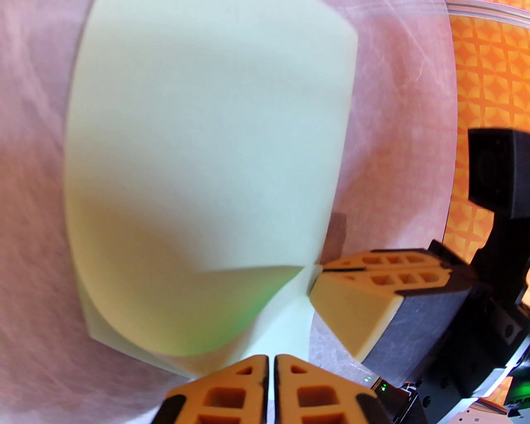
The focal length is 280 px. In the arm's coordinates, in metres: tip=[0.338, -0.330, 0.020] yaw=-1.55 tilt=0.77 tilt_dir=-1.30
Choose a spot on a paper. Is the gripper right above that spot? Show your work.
Paper: pixel (208, 112)
Where the gripper would land: (233, 340)
Error right in the picture ≈ -0.007 m
Error up in the picture ≈ 0.078 m
Picture right, in the arm's axes = (cos(yaw), sin(yaw)) = (cos(-1.55), sin(-1.55)) = (0.021, -1.000)
Picture up, in the arm's axes = (-sin(yaw), cos(yaw)) = (1.000, 0.021)
Move = error right × picture right + error up × picture up = -0.007 × (0.021, -1.000) + 0.078 × (1.000, 0.021) = (0.078, 0.009) m
New position = tip + move = (0.338, -0.330) + (0.078, 0.009) = (0.416, -0.321) m
Length of the move = √(0.078² + 0.009²) = 0.079 m
Lined up (within 0.02 m)? 0.079 ≥ 0.02, so no
